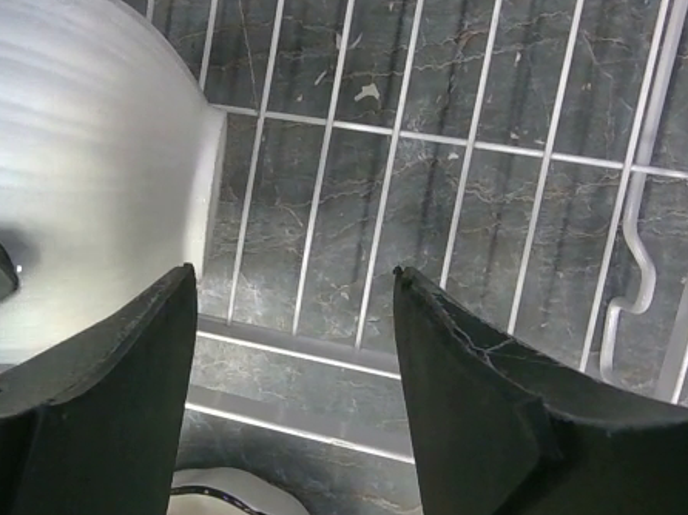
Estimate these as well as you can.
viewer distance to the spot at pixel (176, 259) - 15.9 cm.
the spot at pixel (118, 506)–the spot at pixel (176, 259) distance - 8.4 cm.
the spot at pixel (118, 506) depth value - 8.4 cm.
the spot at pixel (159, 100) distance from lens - 15.0 cm.
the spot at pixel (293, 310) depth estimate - 28.3 cm.
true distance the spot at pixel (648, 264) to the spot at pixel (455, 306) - 17.4 cm.
